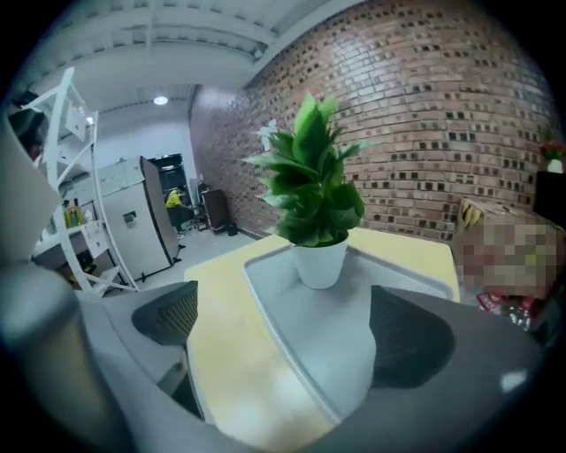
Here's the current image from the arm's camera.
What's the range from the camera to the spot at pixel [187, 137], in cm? I'd say 479.1 cm.
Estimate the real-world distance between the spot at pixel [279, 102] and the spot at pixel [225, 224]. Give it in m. About 2.792 m, straight-line.
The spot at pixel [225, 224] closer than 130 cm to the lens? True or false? false
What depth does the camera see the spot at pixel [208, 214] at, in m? It's 2.939 m away.
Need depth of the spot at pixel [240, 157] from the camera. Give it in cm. Looks like 211.2 cm.
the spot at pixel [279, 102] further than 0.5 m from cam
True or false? true
